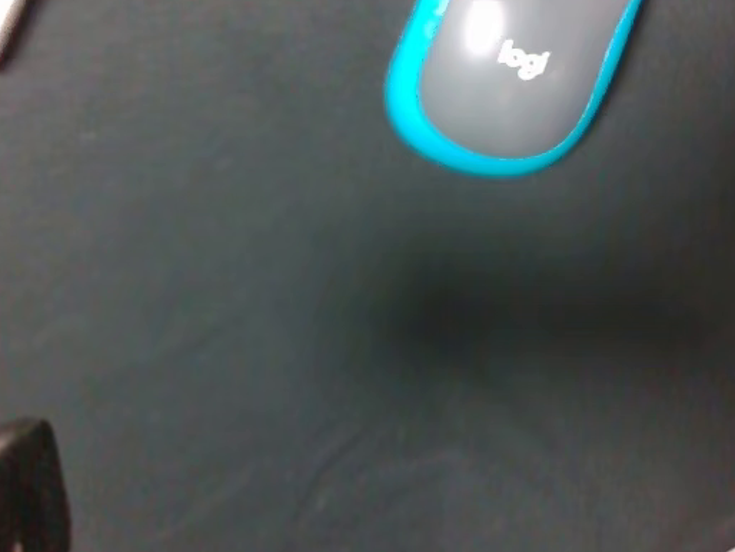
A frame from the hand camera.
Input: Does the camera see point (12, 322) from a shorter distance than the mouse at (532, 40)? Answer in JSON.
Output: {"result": false}
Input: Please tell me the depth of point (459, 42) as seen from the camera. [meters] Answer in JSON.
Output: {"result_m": 0.212}
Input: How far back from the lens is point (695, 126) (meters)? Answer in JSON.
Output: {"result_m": 0.254}
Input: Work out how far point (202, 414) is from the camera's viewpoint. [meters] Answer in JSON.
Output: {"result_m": 0.269}
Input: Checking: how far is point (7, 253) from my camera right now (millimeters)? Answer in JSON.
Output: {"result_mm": 250}
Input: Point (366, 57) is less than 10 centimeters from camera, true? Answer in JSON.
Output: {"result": false}
